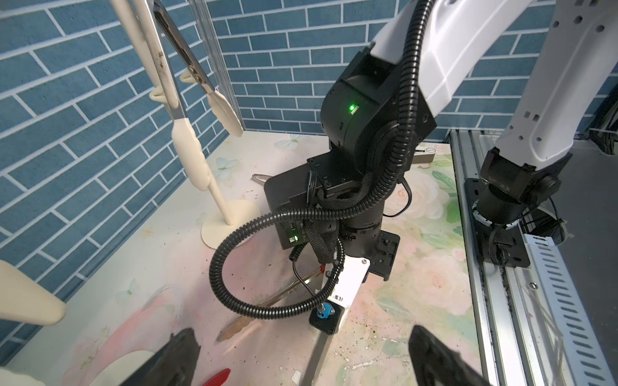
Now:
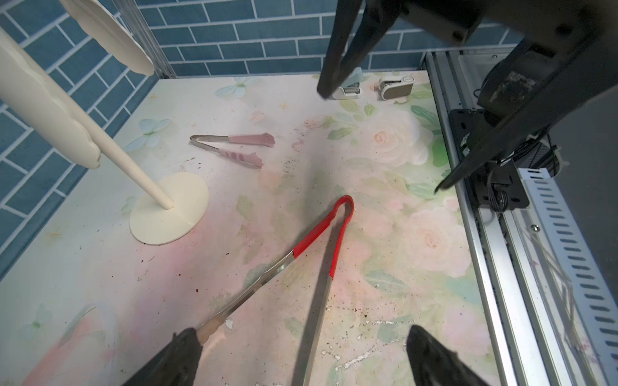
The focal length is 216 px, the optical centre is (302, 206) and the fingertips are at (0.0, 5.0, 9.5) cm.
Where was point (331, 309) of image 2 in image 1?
[346, 321]
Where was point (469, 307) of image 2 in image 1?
[465, 342]
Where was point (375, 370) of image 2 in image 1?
[377, 376]
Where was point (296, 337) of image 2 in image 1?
[315, 337]
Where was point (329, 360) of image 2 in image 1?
[340, 360]
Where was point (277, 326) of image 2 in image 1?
[302, 327]
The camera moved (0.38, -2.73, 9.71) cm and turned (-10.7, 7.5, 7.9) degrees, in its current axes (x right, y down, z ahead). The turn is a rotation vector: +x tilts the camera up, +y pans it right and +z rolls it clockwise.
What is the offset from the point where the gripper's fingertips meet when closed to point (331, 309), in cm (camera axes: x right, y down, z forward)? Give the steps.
Match in image 1: (346, 321)
Lens distortion: small
Without the rotation = (346, 321) rotated by (10.7, -7.5, -7.9) degrees = (326, 267)
Shift in y = 267 - 309 = -42 px
Pixels from centre = 267 - 206 = 61 px
Depth = (focal length · move down - pixels from centre · move ahead) / shift = (216 · (-2.73) - 61 · 9.71) / (-42) = (-589.68 - 592.31) / (-42) = -1181.99 / (-42) = 28.1 cm
Right of the camera ≈ 3.8 cm
Down from the camera ≈ 12.6 cm
From the fingertips = (right, down, depth) - fingertips = (3.8, 12.6, 28.1) - (0.0, 5.0, 9.5) = (3.8, 7.6, 18.6) cm
Would the fingertips close on that exact spot? no
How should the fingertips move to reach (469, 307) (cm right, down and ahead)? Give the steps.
Match in image 1: (465, 342)
Lens distortion: small
Without the rotation = (465, 342) rotated by (10.7, -7.5, -7.9) degrees = (426, 265)
Shift in x = 426 - 469 = -43 px
Pixels from centre = 426 - 302 = 124 px
Depth = (focal length · move right - pixels from centre · move ahead) / shift = (216 · 0.38 - 124 · 9.71) / (-43) = (82.08 - 1204.04) / (-43) = -1121.96 / (-43) = 26.1 cm
Right of the camera ≈ 20.3 cm
Down from the camera ≈ 11.4 cm
From the fingertips = (right, down, depth) - fingertips = (20.3, 11.4, 26.1) - (0.0, 5.0, 9.5) = (20.3, 6.4, 16.6) cm
Would the fingertips close on that exact spot? no
